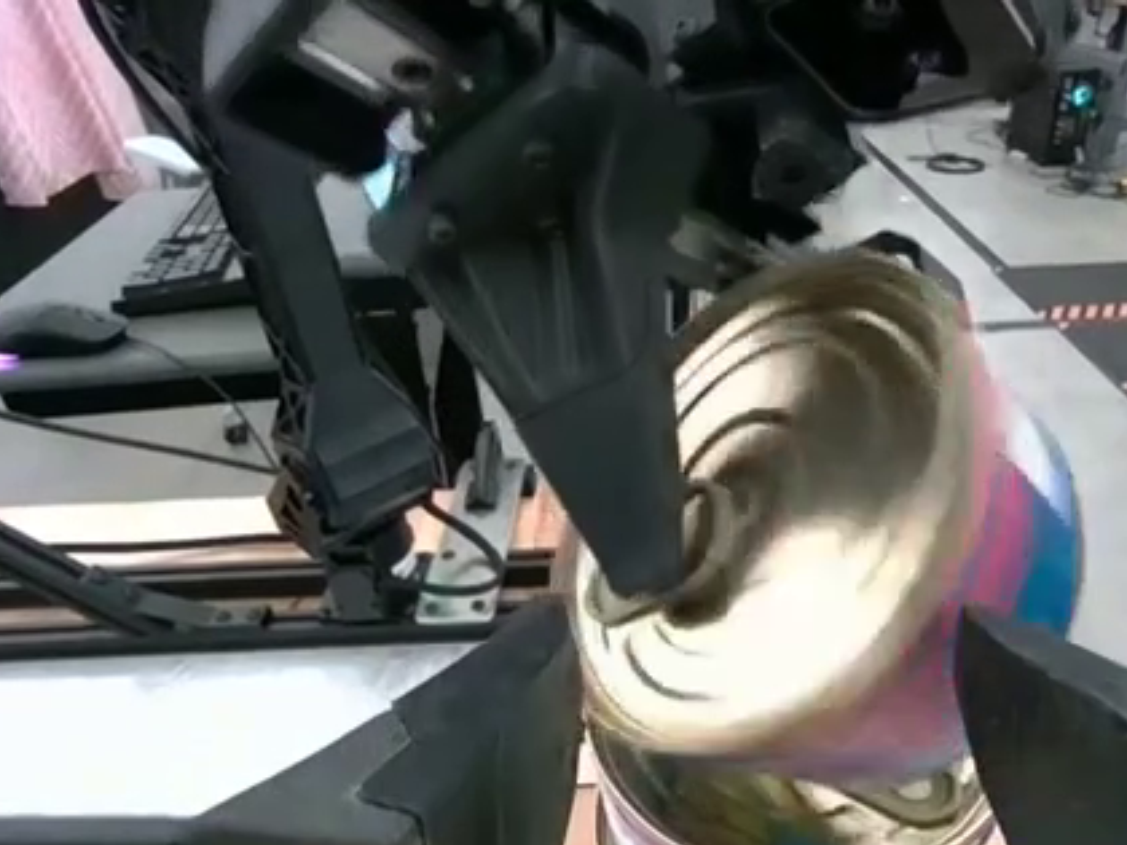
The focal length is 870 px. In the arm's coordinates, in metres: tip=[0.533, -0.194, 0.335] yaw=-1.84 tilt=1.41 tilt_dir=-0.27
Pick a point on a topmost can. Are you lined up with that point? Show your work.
Topmost can: pixel (833, 548)
Going straight down, the gripper lands at: (773, 709)
Error right in the image ≈ 0.010 m
Error up in the image ≈ 0.020 m
Image right, in the arm's axes = (cos(yaw), sin(yaw)) = (cos(-1.84), sin(-1.84)) = (-0.266, -0.964)
Image up, in the arm's axes = (-sin(yaw), cos(yaw)) = (0.964, -0.266)
Move = error right · image right + error up · image up = 0.010 · (-0.266, -0.964) + 0.020 · (0.964, -0.266) = (0.017, -0.015) m
Target = tip + move = (0.533, -0.194) + (0.017, -0.015) = (0.550, -0.209) m
Length of the move = √(0.017² + (-0.015)²) = 0.023 m
Lined up (within 0.02 m)? 0.023 ≥ 0.02, so no
